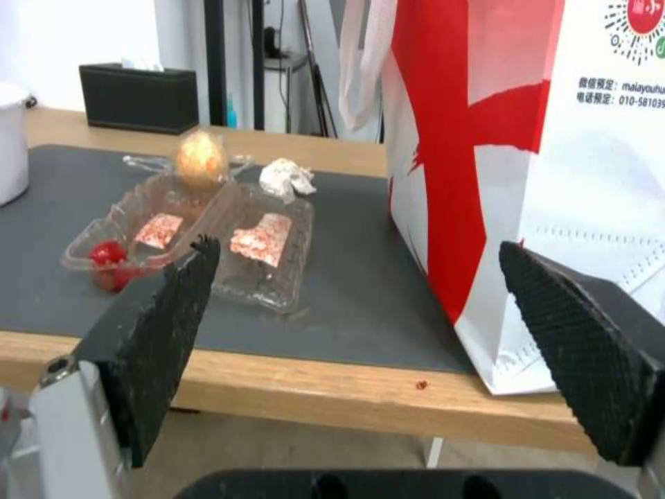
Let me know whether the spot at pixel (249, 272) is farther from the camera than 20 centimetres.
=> yes
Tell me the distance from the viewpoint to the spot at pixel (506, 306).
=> 23 centimetres
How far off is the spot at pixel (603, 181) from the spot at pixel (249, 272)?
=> 29 centimetres
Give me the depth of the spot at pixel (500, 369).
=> 25 centimetres
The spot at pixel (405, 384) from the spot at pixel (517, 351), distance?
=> 8 centimetres
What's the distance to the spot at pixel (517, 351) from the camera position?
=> 24 centimetres
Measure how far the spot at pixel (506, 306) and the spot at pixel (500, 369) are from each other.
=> 4 centimetres
